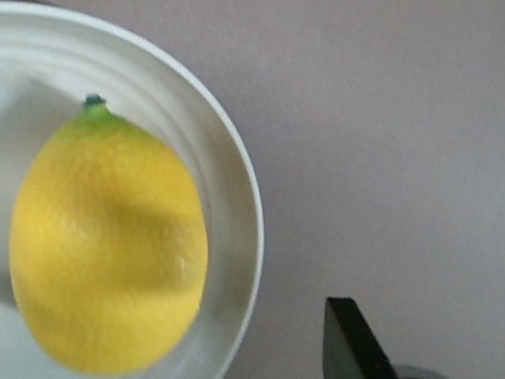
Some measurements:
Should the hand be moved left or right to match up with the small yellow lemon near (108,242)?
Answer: left
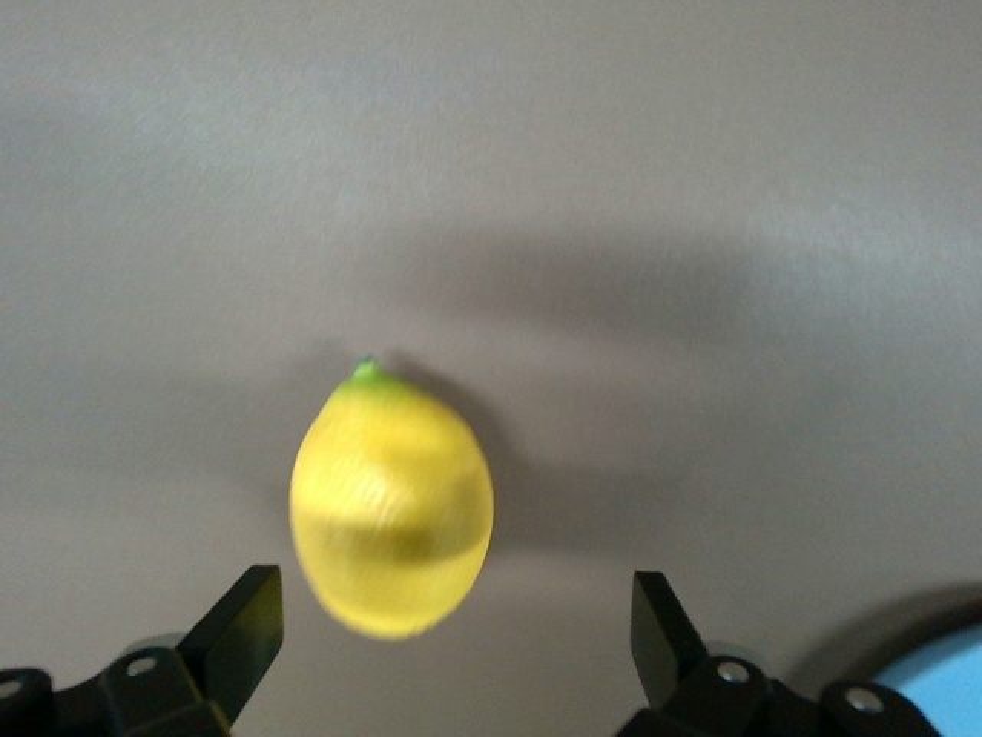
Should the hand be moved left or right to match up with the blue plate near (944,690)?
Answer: right
